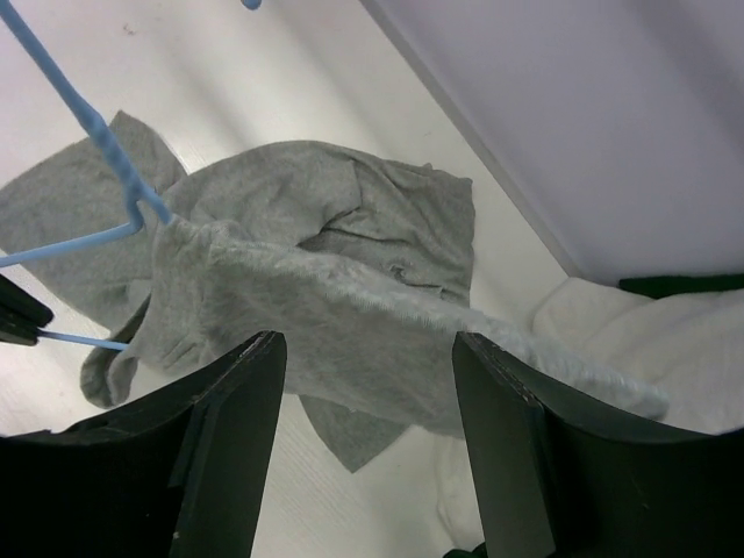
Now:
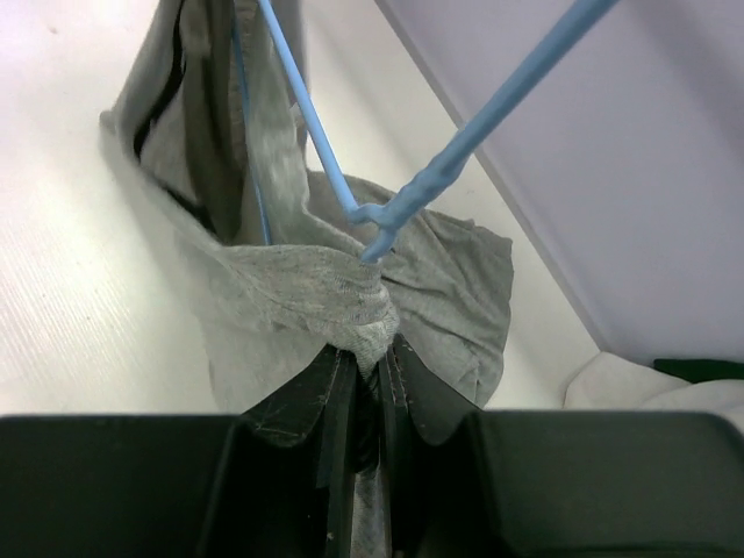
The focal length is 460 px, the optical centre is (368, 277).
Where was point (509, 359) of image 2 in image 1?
[475, 296]
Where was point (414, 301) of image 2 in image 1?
[377, 253]
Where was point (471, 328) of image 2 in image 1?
[435, 271]
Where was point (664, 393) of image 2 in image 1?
[628, 311]
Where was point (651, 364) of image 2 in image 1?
[617, 284]
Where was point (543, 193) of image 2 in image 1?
[503, 126]
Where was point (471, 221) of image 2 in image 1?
[428, 166]
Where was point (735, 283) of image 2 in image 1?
[687, 202]
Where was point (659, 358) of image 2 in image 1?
[624, 278]
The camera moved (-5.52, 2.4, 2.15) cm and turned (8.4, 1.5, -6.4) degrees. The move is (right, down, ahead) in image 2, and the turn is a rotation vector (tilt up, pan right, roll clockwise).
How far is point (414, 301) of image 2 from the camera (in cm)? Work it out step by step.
Same point in image 1: (377, 253)
Lens distortion: small
Corrected for the turn = (377, 253) rotated by (-8.4, -1.5, 6.4) degrees = (364, 321)
Disparity in x = 364 - 414 = -50 px
Pixels from centre = 364 - 368 = -4 px
Depth = (focal length · move right - pixels from centre · move ahead) / disparity = (460 · (-5.52) - (-4) · 2.15) / (-50) = (-2539.2 - (-8.6)) / (-50) = -2530.6 / (-50) = 50.6 cm
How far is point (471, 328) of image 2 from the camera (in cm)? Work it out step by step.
Same point in image 1: (435, 271)
Lens distortion: small
Corrected for the turn = (435, 271) rotated by (-8.4, -1.5, 6.4) degrees = (420, 345)
Disparity in x = 420 - 471 = -51 px
Pixels from centre = 420 - 368 = 52 px
Depth = (focal length · move right - pixels from centre · move ahead) / disparity = (460 · (-5.52) - 52 · 2.15) / (-51) = (-2539.2 - 111.8) / (-51) = -2651 / (-51) = 52.0 cm
